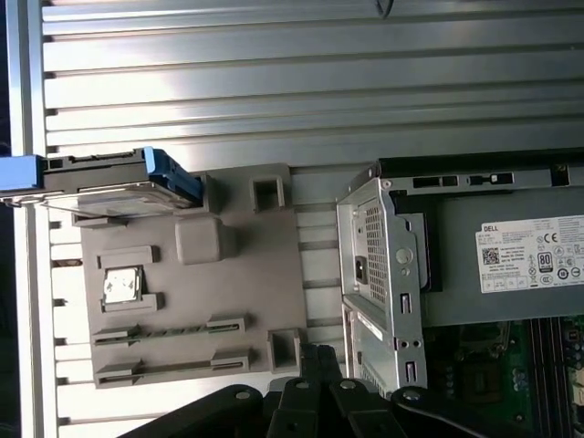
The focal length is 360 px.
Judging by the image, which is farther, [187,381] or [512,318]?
[187,381]

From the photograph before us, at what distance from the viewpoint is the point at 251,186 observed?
0.332m

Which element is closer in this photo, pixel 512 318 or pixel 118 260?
pixel 512 318

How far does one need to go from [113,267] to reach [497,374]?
0.396m

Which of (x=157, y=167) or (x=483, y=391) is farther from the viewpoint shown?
(x=483, y=391)

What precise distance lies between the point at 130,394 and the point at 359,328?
0.802ft

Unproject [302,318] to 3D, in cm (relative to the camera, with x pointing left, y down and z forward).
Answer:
(-1.0, 9.6, 36.5)

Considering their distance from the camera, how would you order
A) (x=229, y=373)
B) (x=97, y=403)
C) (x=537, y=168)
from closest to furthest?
(x=537, y=168), (x=229, y=373), (x=97, y=403)

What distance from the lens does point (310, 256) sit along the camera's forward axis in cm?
37.4

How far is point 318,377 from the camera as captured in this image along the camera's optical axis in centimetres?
12.5

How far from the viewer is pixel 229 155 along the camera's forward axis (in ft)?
1.236

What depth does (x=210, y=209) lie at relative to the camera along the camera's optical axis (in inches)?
13.14

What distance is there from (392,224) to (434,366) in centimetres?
21.7

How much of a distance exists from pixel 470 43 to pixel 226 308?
38.4 centimetres

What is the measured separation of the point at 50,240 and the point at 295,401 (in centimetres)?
37.0

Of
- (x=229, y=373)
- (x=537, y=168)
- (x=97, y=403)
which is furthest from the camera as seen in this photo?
(x=97, y=403)

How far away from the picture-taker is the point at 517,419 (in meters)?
0.354

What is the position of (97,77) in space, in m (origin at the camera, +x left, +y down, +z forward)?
(0.206, -0.155, 0.378)

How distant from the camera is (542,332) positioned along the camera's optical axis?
35.4 centimetres

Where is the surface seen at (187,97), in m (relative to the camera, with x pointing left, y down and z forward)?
(0.110, -0.134, 0.379)

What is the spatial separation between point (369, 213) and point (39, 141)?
34.4cm

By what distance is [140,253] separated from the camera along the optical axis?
35.4cm

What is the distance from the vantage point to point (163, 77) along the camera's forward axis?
14.92 inches
